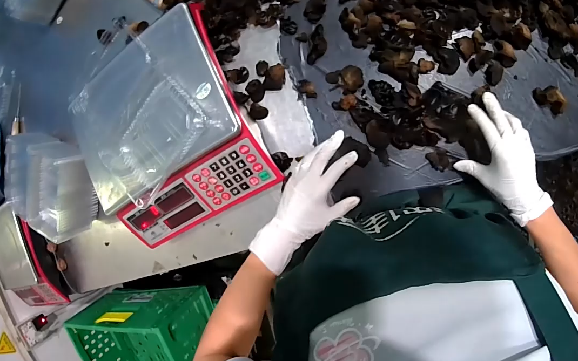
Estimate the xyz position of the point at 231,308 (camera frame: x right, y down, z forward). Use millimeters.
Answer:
(-78, 165, 406)

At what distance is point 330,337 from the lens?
22.1 centimetres

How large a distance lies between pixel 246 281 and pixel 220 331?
0.076 meters

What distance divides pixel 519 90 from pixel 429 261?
1.205 feet

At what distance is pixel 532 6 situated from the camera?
370 millimetres

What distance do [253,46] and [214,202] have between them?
25.6cm

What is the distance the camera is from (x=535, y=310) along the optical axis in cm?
17.6

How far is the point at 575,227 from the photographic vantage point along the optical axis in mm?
798

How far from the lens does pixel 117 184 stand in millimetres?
486

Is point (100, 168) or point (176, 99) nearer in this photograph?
point (176, 99)

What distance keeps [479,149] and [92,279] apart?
34.00 inches

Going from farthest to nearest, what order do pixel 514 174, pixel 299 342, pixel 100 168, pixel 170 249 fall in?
pixel 170 249 > pixel 100 168 > pixel 514 174 > pixel 299 342

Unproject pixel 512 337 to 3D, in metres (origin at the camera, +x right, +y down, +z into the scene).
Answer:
(0.153, 0.109, 0.172)

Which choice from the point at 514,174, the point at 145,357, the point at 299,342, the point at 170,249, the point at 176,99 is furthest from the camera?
the point at 145,357

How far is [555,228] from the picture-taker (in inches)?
12.20

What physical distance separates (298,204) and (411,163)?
0.185m

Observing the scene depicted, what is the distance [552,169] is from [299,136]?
0.856 meters

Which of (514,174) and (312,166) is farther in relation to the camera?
(312,166)

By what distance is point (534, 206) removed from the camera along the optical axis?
0.328 metres

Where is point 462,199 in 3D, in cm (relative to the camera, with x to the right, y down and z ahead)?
(22.2, 2.3, 38.7)

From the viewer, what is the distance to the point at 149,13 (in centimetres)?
53.0

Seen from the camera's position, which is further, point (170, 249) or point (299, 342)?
point (170, 249)

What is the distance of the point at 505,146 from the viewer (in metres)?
0.342
